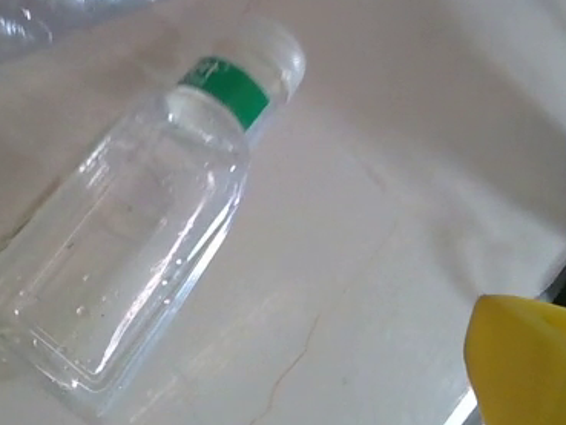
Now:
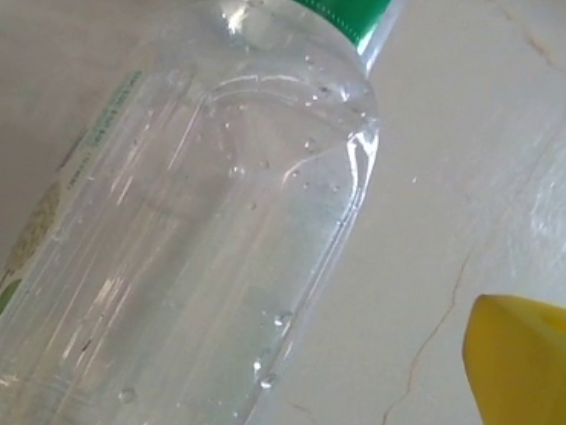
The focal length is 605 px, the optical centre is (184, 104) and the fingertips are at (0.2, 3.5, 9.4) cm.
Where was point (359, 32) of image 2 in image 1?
[246, 124]
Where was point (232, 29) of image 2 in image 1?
[173, 105]
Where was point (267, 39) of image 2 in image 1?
[192, 115]
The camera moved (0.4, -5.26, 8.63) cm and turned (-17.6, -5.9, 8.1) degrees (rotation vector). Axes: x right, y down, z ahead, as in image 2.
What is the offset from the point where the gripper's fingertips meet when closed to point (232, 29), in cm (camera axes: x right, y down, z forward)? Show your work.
Same point in image 1: (173, 105)
Lens distortion: small
With the camera's turn undone = (173, 105) rotated by (17.6, 5.9, -8.1) degrees = (223, -90)
Shift in y = -90 - 29 = -119 px
Pixels from centre = -90 - 104 = -194 px
Depth = (focal length · move down - pixels from centre · move ahead) / shift = (605 · (-5.26) - (-194) · 8.63) / (-119) = (-3182.3 - (-1674.22)) / (-119) = -1508.08 / (-119) = 12.7 cm
Right of the camera = (x - centre x) · depth / focal length = (232 - 184) · 12.7 / 605 = 1.0 cm
Down from the camera = (y - centre y) · depth / focal length = (29 - 104) · 12.7 / 605 = -1.6 cm
Offset = (right, down, depth) - fingertips = (1.0, -1.6, 12.7) - (0.2, 3.5, 9.4) = (0.8, -5.1, 3.3) cm
Between the fingers? no
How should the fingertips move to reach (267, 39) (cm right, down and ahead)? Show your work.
Same point in image 1: (192, 115)
Lens distortion: small
With the camera's turn undone = (192, 115) rotated by (17.6, 5.9, -8.1) degrees = (245, -82)
Shift in y = -82 - 39 = -121 px
Pixels from centre = -82 - 104 = -186 px
Depth = (focal length · move down - pixels from centre · move ahead) / shift = (605 · (-5.26) - (-186) · 8.63) / (-121) = (-3182.3 - (-1605.18)) / (-121) = -1577.12 / (-121) = 13.0 cm
Right of the camera = (x - centre x) · depth / focal length = (267 - 184) · 13.0 / 605 = 1.8 cm
Down from the camera = (y - centre y) · depth / focal length = (39 - 104) · 13.0 / 605 = -1.4 cm
Offset = (right, down, depth) - fingertips = (1.8, -1.4, 13.0) - (0.2, 3.5, 9.4) = (1.6, -4.9, 3.6) cm
Between the fingers? no
